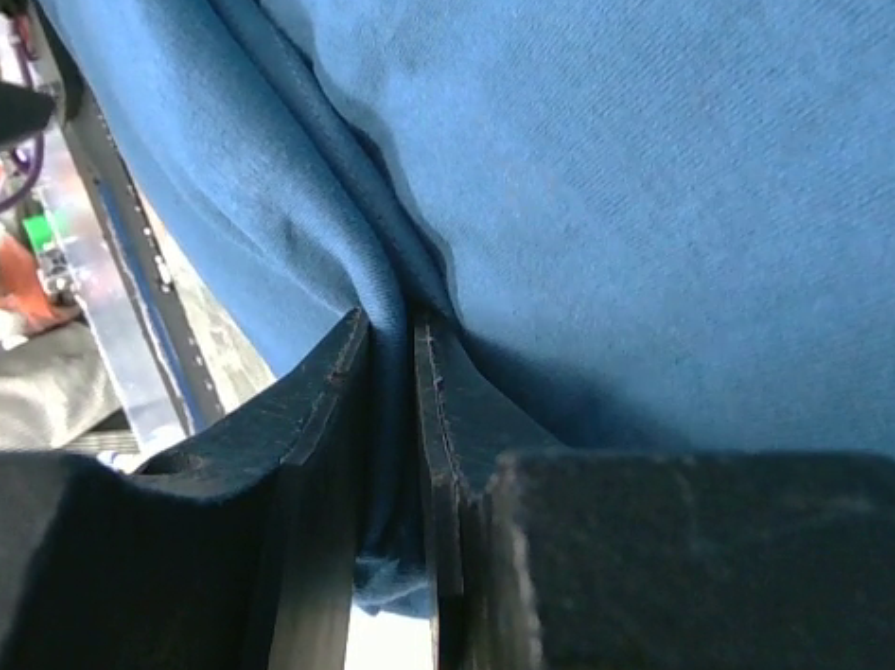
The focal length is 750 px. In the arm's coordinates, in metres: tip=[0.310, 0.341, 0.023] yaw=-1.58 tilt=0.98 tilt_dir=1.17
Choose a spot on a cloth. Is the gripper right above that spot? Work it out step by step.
Cloth: pixel (623, 74)
Going straight down, the gripper lands at: (418, 315)
Offset right in the picture ~ 0.040 m
Offset up in the picture ~ 0.062 m
Picture right, in the arm's axes = (cos(yaw), sin(yaw)) = (cos(-1.58), sin(-1.58)) = (-0.009, -1.000)
Picture up, in the arm's axes = (-sin(yaw), cos(yaw)) = (1.000, -0.009)
Move = offset right * picture right + offset up * picture up = 0.040 * (-0.009, -1.000) + 0.062 * (1.000, -0.009) = (0.062, -0.041) m
Target = tip + move = (0.310, 0.341) + (0.062, -0.041) = (0.372, 0.300) m
Length of the move = sqrt(0.062**2 + (-0.041)**2) = 0.074 m
Lined up (within 0.02 m)? 0.074 >= 0.02, so no
